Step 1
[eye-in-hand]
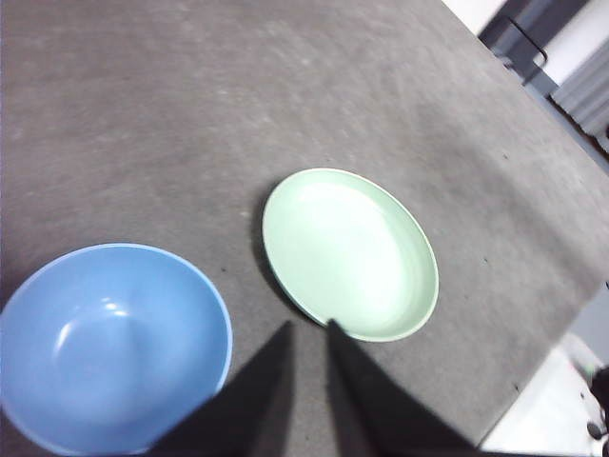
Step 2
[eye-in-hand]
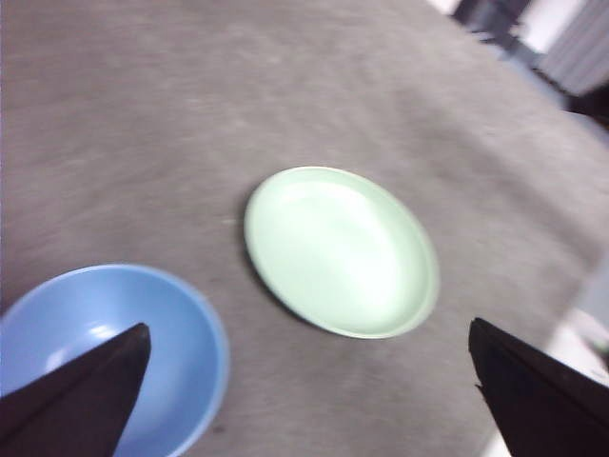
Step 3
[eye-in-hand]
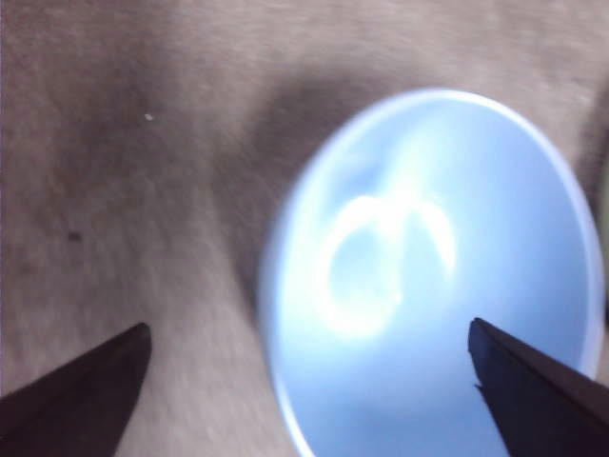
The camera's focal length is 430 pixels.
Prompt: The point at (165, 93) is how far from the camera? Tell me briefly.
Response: It's 15.8 centimetres away.

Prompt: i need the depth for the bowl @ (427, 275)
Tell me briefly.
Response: Somewhere near 19.4 centimetres.

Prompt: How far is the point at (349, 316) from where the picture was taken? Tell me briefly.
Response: Depth: 18.2 centimetres.

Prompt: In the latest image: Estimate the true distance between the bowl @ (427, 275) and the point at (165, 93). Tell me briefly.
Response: My estimate is 13.2 centimetres.

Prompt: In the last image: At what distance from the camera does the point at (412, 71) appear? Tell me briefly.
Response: About 20.5 centimetres from the camera.

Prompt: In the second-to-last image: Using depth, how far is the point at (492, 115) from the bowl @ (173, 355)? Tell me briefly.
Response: That's roughly 70.7 centimetres.

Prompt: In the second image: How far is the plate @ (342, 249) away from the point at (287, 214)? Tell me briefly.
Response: Roughly 6.9 centimetres in a straight line.

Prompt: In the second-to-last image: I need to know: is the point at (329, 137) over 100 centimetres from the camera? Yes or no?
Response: no

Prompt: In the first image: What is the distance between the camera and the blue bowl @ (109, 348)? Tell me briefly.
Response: About 31.3 centimetres.

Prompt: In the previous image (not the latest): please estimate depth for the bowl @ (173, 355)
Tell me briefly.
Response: Around 32.0 centimetres.

